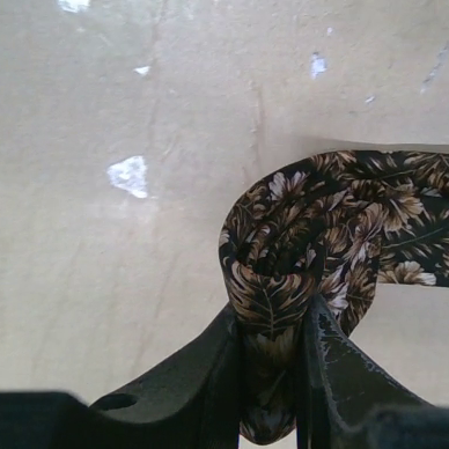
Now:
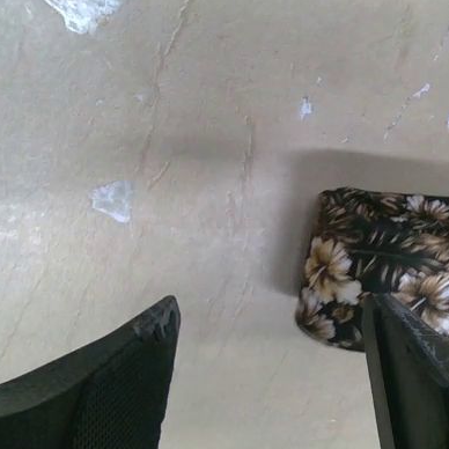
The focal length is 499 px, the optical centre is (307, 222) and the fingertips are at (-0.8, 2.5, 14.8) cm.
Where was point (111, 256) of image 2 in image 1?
[136, 231]
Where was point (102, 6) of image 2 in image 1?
out of view
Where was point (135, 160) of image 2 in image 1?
[144, 135]
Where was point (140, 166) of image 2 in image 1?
[150, 140]
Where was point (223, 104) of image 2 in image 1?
[224, 70]
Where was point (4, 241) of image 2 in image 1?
[42, 216]
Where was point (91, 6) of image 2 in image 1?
out of view
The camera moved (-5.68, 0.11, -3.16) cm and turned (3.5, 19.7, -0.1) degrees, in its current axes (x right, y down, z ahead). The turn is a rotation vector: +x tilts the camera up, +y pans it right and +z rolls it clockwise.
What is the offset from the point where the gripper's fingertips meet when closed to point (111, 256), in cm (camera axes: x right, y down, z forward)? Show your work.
In image 1: (136, 231)
Lens distortion: small
Without the rotation = (136, 231) rotated by (-3.5, -19.7, 0.1) degrees = (-93, 267)
Disparity in x = -93 - 111 = -204 px
Pixels from centre = -93 - 307 = -400 px
Depth = (focal length * move right - pixels from centre * move ahead) / disparity = (499 * (-5.68) - (-400) * (-3.16)) / (-204) = (-2834.32 - 1264) / (-204) = -4098.32 / (-204) = 20.1 cm
Right of the camera = (x - centre x) * depth / focal length = (111 - 307) * 20.1 / 499 = -7.9 cm
Down from the camera = (y - centre y) * depth / focal length = (256 - 222) * 20.1 / 499 = 1.4 cm
From the fingertips = (right, down, depth) - fingertips = (-7.9, 1.4, 20.1) - (-0.8, 2.5, 14.8) = (-7.1, -1.1, 5.3) cm
Between the fingers? no
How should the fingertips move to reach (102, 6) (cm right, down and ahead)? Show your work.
In image 1: out of view, so can't triangulate
Depth ≈ 17.0 cm
Right of the camera = (x - centre x) * depth / focal length = (102 - 307) * 17.0 / 499 = -7.0 cm
Down from the camera = (y - centre y) * depth / focal length = (6 - 222) * 17.0 / 499 = -7.4 cm
From the fingertips = (right, down, depth) - fingertips = (-7.0, -7.4, 17.0) - (-0.8, 2.5, 14.8) = (-6.2, -9.9, 2.2) cm
Between the fingers? no
